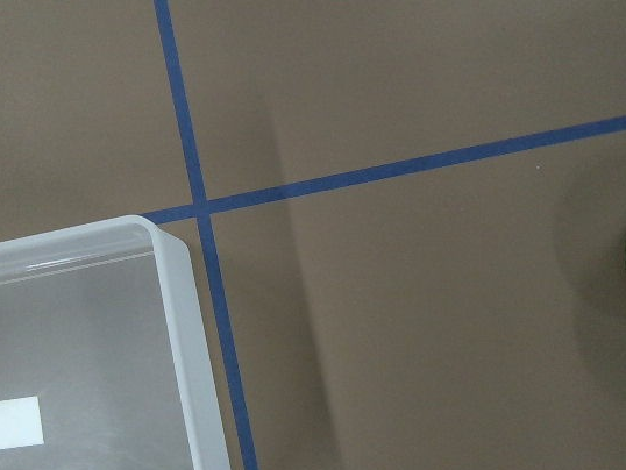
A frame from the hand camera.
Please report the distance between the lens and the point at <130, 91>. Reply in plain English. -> The estimated depth of the point at <130, 91> from the camera is 0.395m.
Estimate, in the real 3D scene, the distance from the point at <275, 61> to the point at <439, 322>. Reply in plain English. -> The actual distance between the point at <275, 61> and the point at <439, 322> is close to 0.223m.
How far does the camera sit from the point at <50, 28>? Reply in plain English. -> The depth at the point at <50, 28> is 0.397m.
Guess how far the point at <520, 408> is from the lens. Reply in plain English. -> The point at <520, 408> is at a depth of 0.386m.
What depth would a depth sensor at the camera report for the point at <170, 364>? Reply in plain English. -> Along the camera's viewing axis, the point at <170, 364> is 0.388m out.
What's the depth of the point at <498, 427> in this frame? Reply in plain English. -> The camera sees the point at <498, 427> at a depth of 0.386m.
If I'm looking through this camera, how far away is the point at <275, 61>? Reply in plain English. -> Looking through the camera, the point at <275, 61> is about 0.395m away.
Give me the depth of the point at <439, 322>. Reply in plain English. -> The point at <439, 322> sits 0.388m from the camera.
